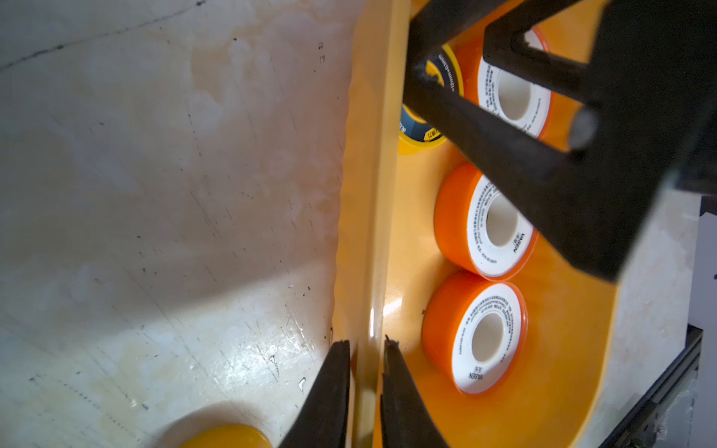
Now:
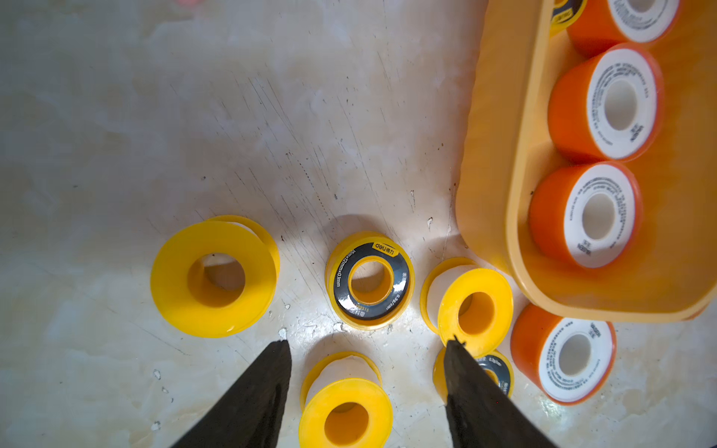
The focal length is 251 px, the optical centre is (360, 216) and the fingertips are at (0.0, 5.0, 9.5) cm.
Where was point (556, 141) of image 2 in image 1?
[444, 253]
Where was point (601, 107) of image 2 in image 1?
[483, 228]
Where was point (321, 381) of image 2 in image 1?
out of view
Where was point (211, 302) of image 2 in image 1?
out of view
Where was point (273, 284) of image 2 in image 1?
out of view
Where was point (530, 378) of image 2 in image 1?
out of view
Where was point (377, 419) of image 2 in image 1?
out of view
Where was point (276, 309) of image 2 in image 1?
out of view
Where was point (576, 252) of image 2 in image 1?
[467, 384]
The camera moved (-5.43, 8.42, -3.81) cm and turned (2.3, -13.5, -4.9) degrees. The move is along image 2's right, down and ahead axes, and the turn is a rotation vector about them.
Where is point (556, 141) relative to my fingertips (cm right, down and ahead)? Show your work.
Same point in image 1: (444, 253)
Lens distortion: small
Without the rotation = (444, 253) rotated by (-2.3, 13.5, 4.9) degrees = (513, 279)
Shift in y = 279 - 141 = 138 px
Pixels from centre = 279 - 216 = 63 px
Depth = (focal length * move down - pixels from centre * move ahead) / shift = (251 * 8.42 - 63 * (-3.81)) / 138 = (2113.42 - (-240.03)) / 138 = 2353.45 / 138 = 17.1 cm
Right of the camera: about 13.4 cm
Down from the camera: about -4.8 cm
Offset = (right, down, depth) - fingertips = (13.4, -4.8, 17.1) - (0.0, 5.0, 9.5) = (13.4, -9.8, 7.6) cm
Is that point where the fingertips would close? no
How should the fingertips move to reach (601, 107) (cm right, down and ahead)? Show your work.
Same point in image 1: (483, 228)
Lens distortion: small
Without the rotation = (483, 228) rotated by (-2.3, 13.5, 4.9) degrees = (566, 256)
Shift in y = 256 - 107 = 149 px
Pixels from centre = 256 - 216 = 40 px
Depth = (focal length * move down - pixels from centre * move ahead) / shift = (251 * 8.42 - 40 * (-3.81)) / 149 = (2113.42 - (-152.4)) / 149 = 2265.82 / 149 = 15.2 cm
Right of the camera: about 14.7 cm
Down from the camera: about -6.2 cm
Offset = (right, down, depth) - fingertips = (14.7, -6.2, 15.2) - (0.0, 5.0, 9.5) = (14.7, -11.2, 5.7) cm
Is that point where the fingertips would close? no
